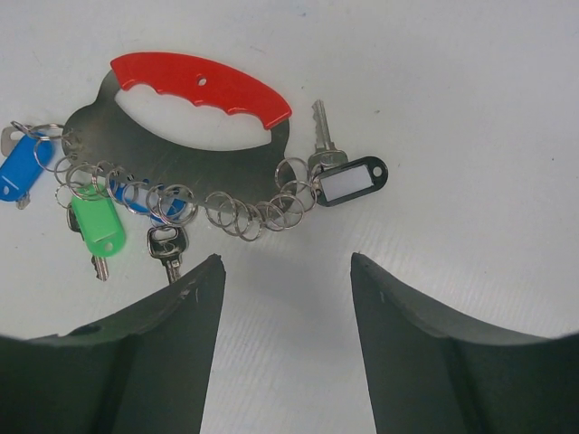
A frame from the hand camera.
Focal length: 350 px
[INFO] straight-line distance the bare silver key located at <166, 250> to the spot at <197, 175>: 2.0 inches
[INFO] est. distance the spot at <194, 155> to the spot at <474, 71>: 7.1 inches
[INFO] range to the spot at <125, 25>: 8.8 inches
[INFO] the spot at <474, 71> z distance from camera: 8.5 inches
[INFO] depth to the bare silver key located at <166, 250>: 8.5 inches
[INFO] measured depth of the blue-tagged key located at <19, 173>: 8.5 inches
